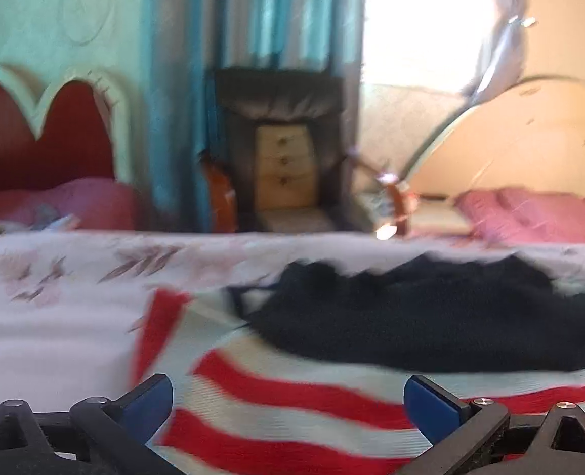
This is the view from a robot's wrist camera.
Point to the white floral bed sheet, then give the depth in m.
x=10, y=322, 0.21 m
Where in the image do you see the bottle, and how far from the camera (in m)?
The camera can't see the bottle from here.
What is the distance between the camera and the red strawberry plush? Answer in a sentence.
This photo doesn't show any red strawberry plush.
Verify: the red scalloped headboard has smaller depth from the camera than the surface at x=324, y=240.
No
